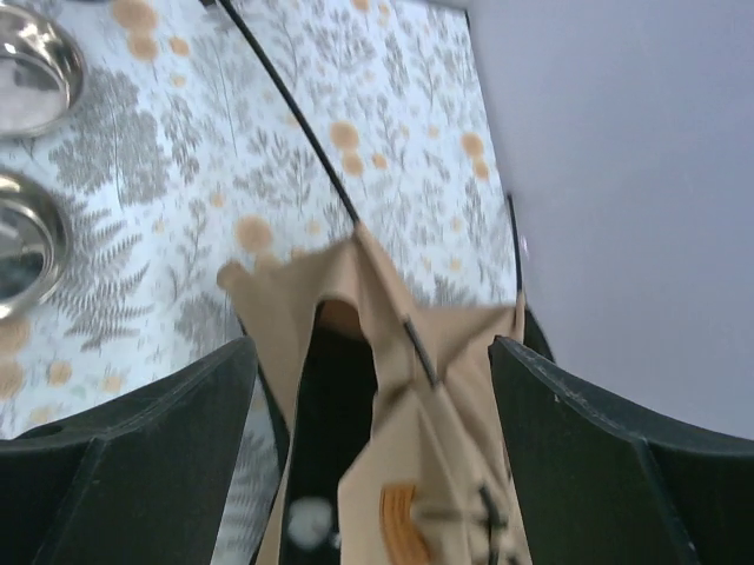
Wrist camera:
Can you say whether moving the gripper left would take it toward the tan label?
1) No
2) Yes
Answer: 1
To be centred horizontally in the shot, must the steel bowl at x=35, y=230 move to the right or to the left?
1) left
2) right
Answer: 2
What vertical direction in the picture is the steel bowl at x=35, y=230 from the tan label, up or down?
1) up
2) down
Answer: 1
